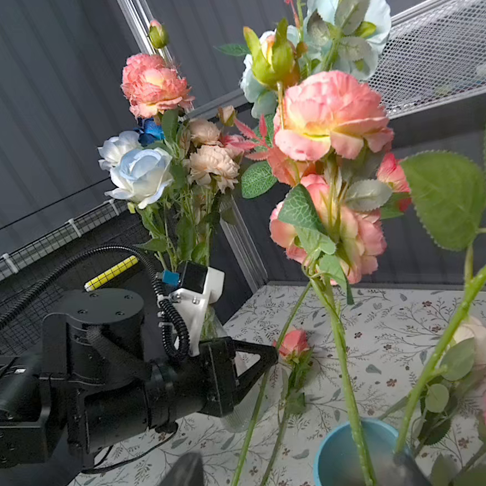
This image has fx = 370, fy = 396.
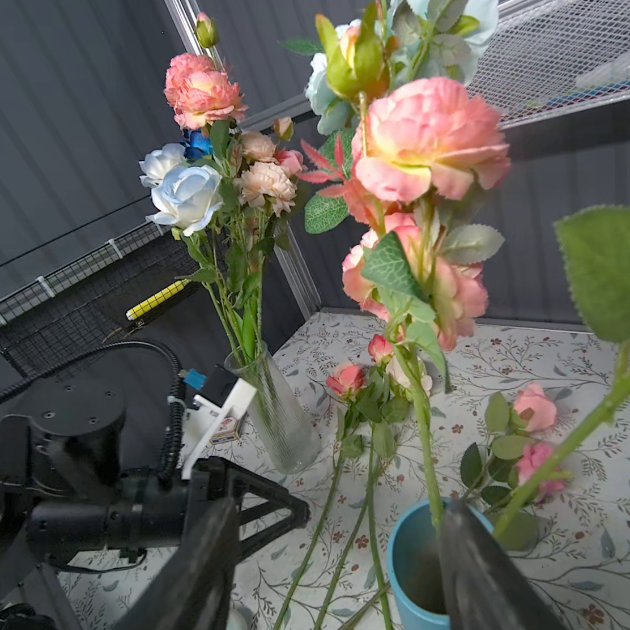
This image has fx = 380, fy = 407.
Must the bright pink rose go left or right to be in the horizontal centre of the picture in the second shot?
left

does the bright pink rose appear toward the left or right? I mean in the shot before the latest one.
right

